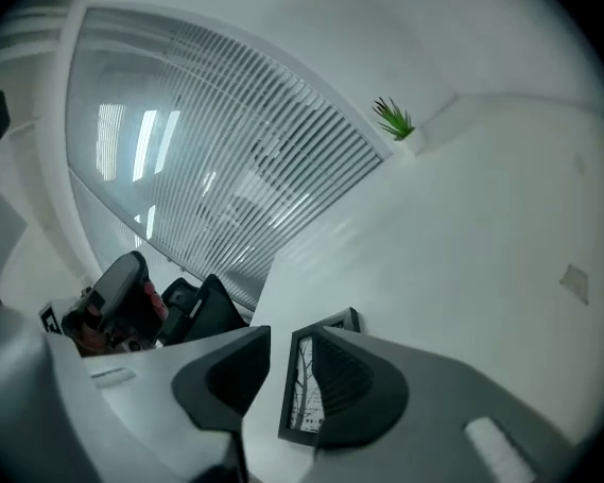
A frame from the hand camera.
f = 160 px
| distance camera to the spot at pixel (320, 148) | 45.5 cm. |
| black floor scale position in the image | Not visible. |
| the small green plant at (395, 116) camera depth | 28.6 cm. |
